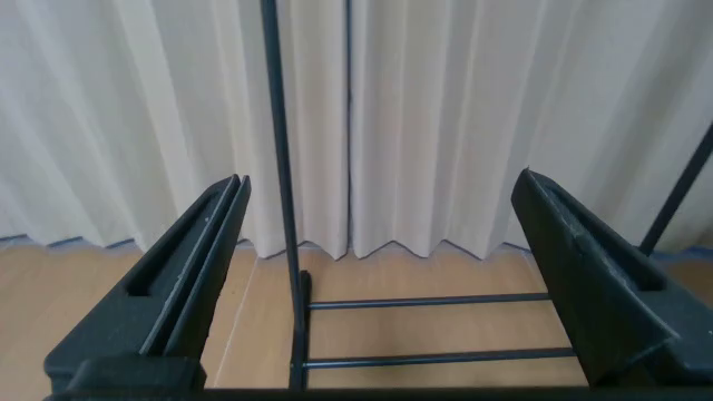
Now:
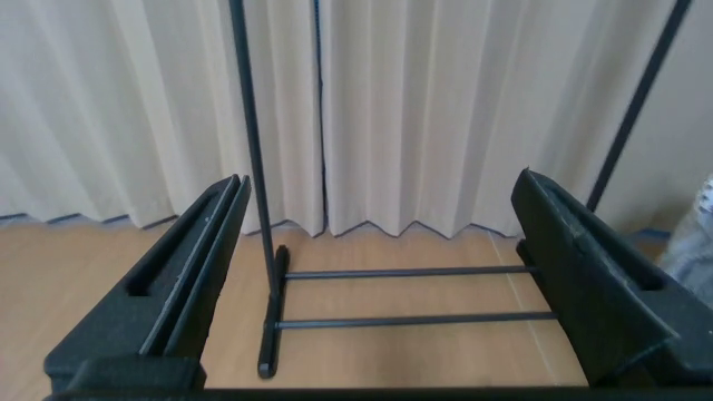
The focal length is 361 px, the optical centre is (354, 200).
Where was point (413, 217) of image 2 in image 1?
[442, 236]
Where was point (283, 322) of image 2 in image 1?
[310, 361]
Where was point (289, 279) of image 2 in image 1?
[312, 309]
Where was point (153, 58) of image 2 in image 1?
[162, 71]
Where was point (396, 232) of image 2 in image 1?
[425, 253]
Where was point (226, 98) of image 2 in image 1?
[244, 114]
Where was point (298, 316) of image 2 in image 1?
[325, 354]
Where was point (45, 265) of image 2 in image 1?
[45, 295]
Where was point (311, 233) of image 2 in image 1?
[334, 255]
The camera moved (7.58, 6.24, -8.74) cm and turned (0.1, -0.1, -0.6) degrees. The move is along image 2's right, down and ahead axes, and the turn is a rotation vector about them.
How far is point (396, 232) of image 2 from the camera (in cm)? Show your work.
In image 1: (425, 253)
Lens distortion: small
With the camera's turn undone = (425, 253) rotated by (-0.1, 0.1, 0.6) degrees = (425, 254)
Shift in x = 425 − 396 = 29 px
Pixels from centre = 425 − 354 = 71 px
Depth = (focal length × move right − pixels from centre × move ahead) / shift = (361 × 7.58 − 71 × (-8.74)) / 29 = (2736.38 − (-620.54)) / 29 = 3356.92 / 29 = 115.8 cm
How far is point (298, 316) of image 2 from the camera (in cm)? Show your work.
In image 1: (325, 354)
Lens distortion: small
With the camera's turn undone = (325, 354) rotated by (-0.1, 0.1, 0.6) degrees = (324, 354)
Shift in y = 354 − 316 = 38 px
Pixels from centre = 354 − 200 = 154 px
Depth = (focal length × move down − pixels from centre × move ahead) / shift = (361 × 6.24 − 154 × (-8.74)) / 38 = (2252.64 − (-1345.96)) / 38 = 3598.6 / 38 = 94.7 cm
